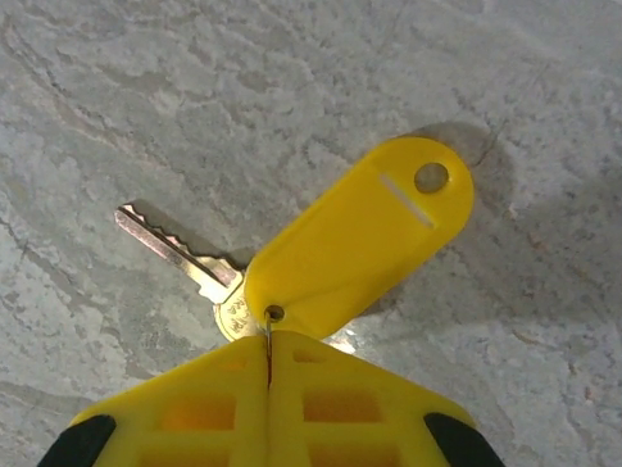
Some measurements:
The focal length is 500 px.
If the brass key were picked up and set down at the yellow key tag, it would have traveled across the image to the right.
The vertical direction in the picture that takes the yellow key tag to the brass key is down.
